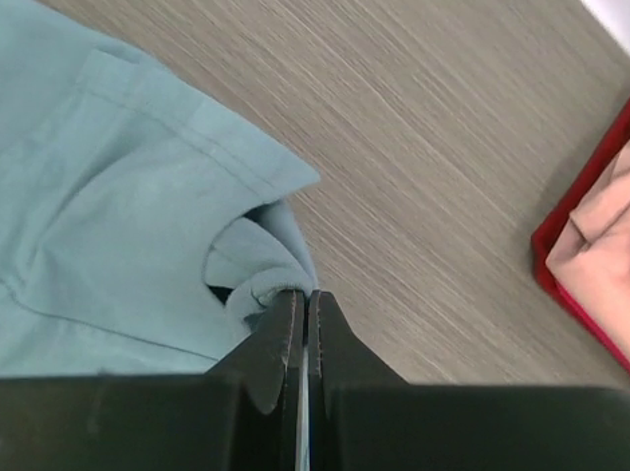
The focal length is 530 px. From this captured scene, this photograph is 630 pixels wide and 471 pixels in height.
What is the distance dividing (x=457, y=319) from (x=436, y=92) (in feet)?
0.558

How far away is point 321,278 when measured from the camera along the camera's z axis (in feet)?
1.171

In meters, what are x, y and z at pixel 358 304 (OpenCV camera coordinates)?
(0.030, 0.048, 0.363)

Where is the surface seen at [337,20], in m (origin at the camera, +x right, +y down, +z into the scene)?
(0.016, -0.154, 0.376)

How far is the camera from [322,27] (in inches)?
14.63

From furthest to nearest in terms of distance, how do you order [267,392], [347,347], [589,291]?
[589,291] → [347,347] → [267,392]

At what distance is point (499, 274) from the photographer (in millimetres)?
399

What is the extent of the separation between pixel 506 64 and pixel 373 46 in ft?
0.377

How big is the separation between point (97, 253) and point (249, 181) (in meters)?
0.096

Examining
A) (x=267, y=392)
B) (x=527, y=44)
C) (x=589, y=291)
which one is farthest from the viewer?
(x=527, y=44)

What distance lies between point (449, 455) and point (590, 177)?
444 millimetres

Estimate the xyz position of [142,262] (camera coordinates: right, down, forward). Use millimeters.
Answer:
(-98, 16, 299)

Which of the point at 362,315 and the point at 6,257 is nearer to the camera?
the point at 6,257

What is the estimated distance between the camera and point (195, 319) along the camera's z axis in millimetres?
307

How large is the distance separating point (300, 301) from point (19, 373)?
231mm

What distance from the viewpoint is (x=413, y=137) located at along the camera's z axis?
1.268 ft

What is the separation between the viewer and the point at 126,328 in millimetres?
307

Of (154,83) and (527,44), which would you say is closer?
(154,83)

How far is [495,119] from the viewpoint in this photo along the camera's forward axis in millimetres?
409

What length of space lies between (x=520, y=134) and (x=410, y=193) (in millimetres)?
111

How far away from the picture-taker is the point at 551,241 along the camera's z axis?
397 millimetres

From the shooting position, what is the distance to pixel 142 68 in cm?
31.9

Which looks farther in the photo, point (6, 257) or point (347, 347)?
point (6, 257)
